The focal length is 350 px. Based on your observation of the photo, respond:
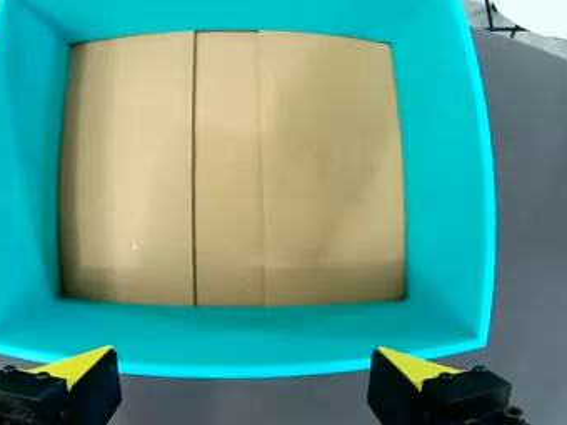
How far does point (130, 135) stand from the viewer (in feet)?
1.043

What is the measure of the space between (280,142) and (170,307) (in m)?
0.189

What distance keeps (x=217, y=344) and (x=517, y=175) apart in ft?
1.305

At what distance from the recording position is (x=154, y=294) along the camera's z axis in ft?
1.043

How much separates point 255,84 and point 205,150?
0.274 ft

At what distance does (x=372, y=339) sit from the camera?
0.237 meters

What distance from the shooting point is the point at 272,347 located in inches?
8.99

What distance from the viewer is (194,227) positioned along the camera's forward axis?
1.065 feet

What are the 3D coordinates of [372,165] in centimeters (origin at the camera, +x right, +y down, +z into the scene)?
(9.0, -4.7, 34.5)

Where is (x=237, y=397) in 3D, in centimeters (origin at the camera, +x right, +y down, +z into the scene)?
(-4.4, 19.4, 33.2)

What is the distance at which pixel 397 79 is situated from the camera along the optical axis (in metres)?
0.345

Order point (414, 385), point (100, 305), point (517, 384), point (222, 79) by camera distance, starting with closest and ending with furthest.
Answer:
point (414, 385)
point (100, 305)
point (222, 79)
point (517, 384)

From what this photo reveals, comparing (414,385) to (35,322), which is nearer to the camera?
(414,385)

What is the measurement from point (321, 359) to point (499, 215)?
0.990ft

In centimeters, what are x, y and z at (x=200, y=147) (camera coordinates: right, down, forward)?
(-7.8, -6.2, 32.6)

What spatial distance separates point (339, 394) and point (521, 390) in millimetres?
294

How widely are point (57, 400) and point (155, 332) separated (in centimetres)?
19.3

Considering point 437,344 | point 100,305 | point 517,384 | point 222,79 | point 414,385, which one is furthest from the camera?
point 517,384

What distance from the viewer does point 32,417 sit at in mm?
52

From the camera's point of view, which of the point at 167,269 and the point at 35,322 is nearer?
the point at 35,322

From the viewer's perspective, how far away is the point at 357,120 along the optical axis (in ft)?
1.129

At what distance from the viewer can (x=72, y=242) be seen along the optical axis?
1.016 ft

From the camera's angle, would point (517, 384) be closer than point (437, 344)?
No
